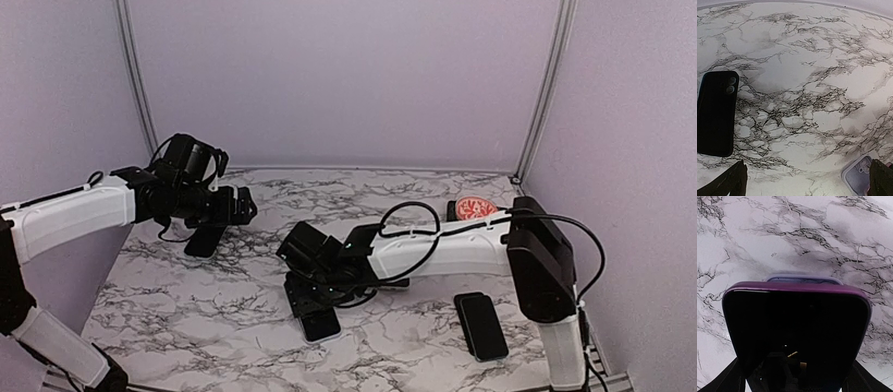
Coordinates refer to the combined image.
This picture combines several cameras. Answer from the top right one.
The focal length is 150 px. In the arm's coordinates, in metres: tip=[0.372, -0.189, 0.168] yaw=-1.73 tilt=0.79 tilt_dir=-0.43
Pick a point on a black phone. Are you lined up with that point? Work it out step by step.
Black phone: pixel (715, 114)
Spot straight below the gripper: (785, 154)
Offset right in the picture: about -0.124 m
Offset up in the picture: about 0.061 m
Picture right, in the arm's axes = (cos(yaw), sin(yaw)) = (cos(-1.73), sin(-1.73)) = (-0.159, -0.987)
Picture up, in the arm's axes = (-sin(yaw), cos(yaw)) = (0.987, -0.159)
Move = offset right * picture right + offset up * picture up = -0.124 * (-0.159, -0.987) + 0.061 * (0.987, -0.159) = (0.080, 0.113) m
Goal = tip + move = (0.372, -0.189) + (0.080, 0.113) = (0.452, -0.076) m
Distance to move = sqrt(0.080^2 + 0.113^2) = 0.138 m
Lined up (within 0.02 m)? 0.138 >= 0.02, so no
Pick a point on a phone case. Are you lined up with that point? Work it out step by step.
Phone case: pixel (859, 178)
Spot straight below the gripper: (785, 154)
Offset right in the picture: about 0.149 m
Offset up in the picture: about -0.063 m
Picture right, in the arm's axes = (cos(yaw), sin(yaw)) = (cos(-1.73), sin(-1.73)) = (-0.159, -0.987)
Picture up, in the arm's axes = (-sin(yaw), cos(yaw)) = (0.987, -0.159)
Move = offset right * picture right + offset up * picture up = 0.149 * (-0.159, -0.987) + (-0.063) * (0.987, -0.159) = (-0.086, -0.137) m
Goal = tip + move = (0.372, -0.189) + (-0.086, -0.137) = (0.286, -0.326) m
Distance to move = sqrt((-0.086)^2 + (-0.137)^2) = 0.162 m
Lined up (within 0.02 m)? 0.162 >= 0.02, so no
